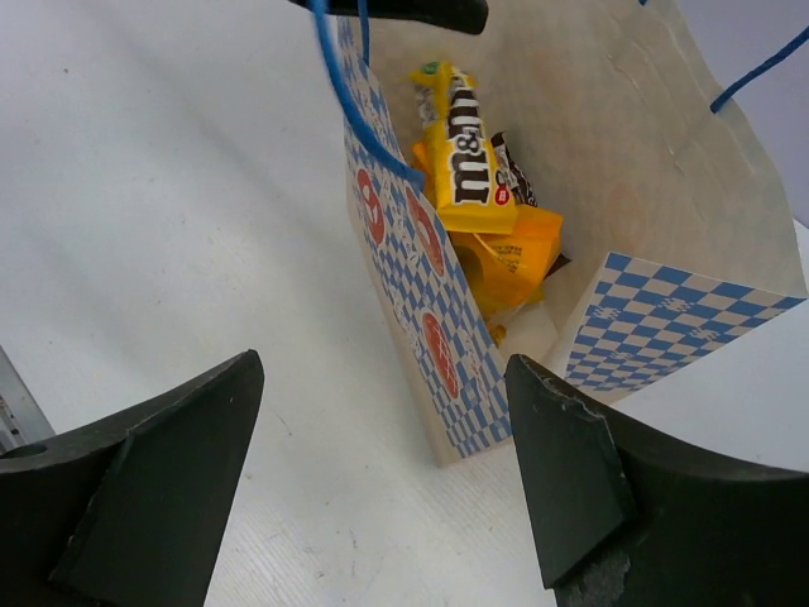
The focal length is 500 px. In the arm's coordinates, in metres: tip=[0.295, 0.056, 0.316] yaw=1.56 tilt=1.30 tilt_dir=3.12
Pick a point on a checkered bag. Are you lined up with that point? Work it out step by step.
Checkered bag: pixel (664, 183)
Going straight down, the gripper lands at: (382, 469)
Offset right in the picture ≈ 0.154 m
Offset up in the picture ≈ 0.131 m
Picture right, in the arm's axes = (cos(yaw), sin(yaw)) = (cos(1.56), sin(1.56)) = (0.011, 1.000)
Picture up, in the arm's axes = (-sin(yaw), cos(yaw)) = (-1.000, 0.011)
Move = offset right · picture right + offset up · picture up = 0.154 · (0.011, 1.000) + 0.131 · (-1.000, 0.011) = (-0.129, 0.155) m
Goal = tip + move = (0.295, 0.056) + (-0.129, 0.155) = (0.166, 0.211) m
Distance to move = √((-0.129)² + 0.155²) = 0.202 m
Lined up (within 0.02 m)? 0.202 ≥ 0.02, so no
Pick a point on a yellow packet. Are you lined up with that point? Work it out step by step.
Yellow packet: pixel (473, 202)
Going straight down, the gripper lands at: (382, 469)
Offset right in the picture ≈ 0.052 m
Offset up in the picture ≈ 0.138 m
Picture right, in the arm's axes = (cos(yaw), sin(yaw)) = (cos(1.56), sin(1.56)) = (0.011, 1.000)
Picture up, in the arm's axes = (-sin(yaw), cos(yaw)) = (-1.000, 0.011)
Move = offset right · picture right + offset up · picture up = 0.052 · (0.011, 1.000) + 0.138 · (-1.000, 0.011) = (-0.137, 0.054) m
Goal = tip + move = (0.295, 0.056) + (-0.137, 0.054) = (0.158, 0.110) m
Distance to move = √((-0.137)² + 0.054²) = 0.147 m
Lined up (within 0.02 m)? 0.147 ≥ 0.02, so no
